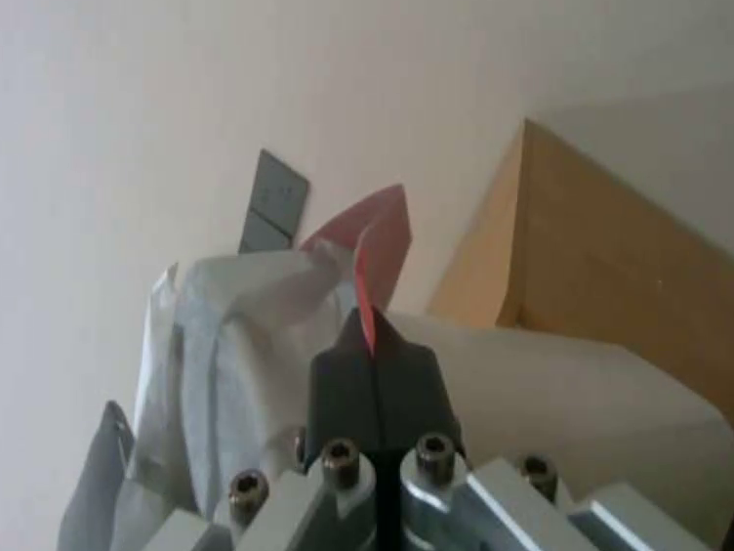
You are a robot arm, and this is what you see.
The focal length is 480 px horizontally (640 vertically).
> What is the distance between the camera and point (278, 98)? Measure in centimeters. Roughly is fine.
About 71 cm
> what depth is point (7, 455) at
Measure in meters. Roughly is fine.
About 1.46 m
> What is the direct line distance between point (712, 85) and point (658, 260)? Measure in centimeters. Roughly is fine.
About 17 cm
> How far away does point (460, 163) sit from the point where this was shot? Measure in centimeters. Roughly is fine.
About 67 cm
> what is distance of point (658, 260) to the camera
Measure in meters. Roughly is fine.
About 0.51 m
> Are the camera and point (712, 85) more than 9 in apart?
Yes
